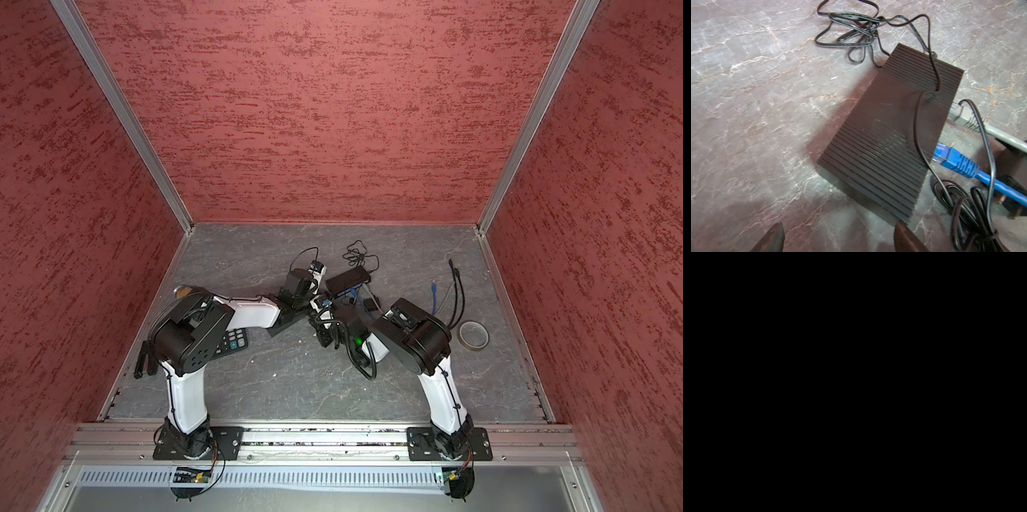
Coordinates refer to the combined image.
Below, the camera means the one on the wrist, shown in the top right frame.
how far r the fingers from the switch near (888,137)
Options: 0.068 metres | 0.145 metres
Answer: 0.068 metres
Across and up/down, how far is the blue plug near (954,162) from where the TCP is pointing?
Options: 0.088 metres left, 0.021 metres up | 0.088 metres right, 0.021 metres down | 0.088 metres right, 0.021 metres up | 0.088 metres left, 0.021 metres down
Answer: 0.088 metres right, 0.021 metres up
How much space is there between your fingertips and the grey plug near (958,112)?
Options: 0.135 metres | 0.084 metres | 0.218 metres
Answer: 0.135 metres
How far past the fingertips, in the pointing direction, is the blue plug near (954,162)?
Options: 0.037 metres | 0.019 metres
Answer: 0.037 metres
